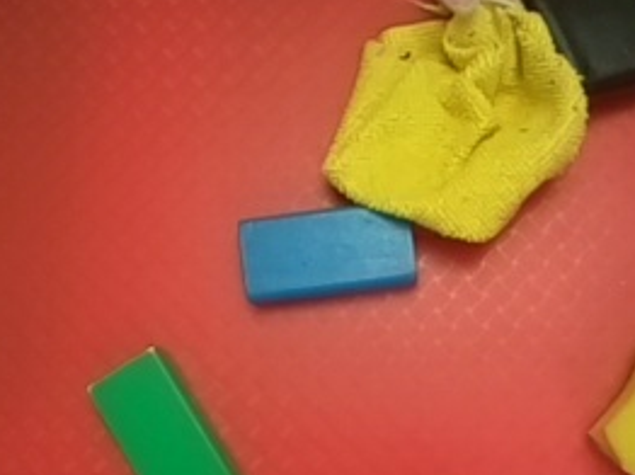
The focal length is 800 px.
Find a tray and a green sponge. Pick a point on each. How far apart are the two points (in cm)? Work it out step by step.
Tray: pixel (15, 47), depth ≈ 29.9 cm
Green sponge: pixel (170, 442), depth ≈ 27.3 cm
Gap across the image ≈ 16.4 cm
Depth gap = 29.9 - 27.3 = 2.6 cm
Straight-line distance = √(gap across the image² + depth gap²) = √(16.4² + 2.6²) = 16.6 cm
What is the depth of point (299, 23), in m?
0.304
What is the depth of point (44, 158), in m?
0.296
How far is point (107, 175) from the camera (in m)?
0.297
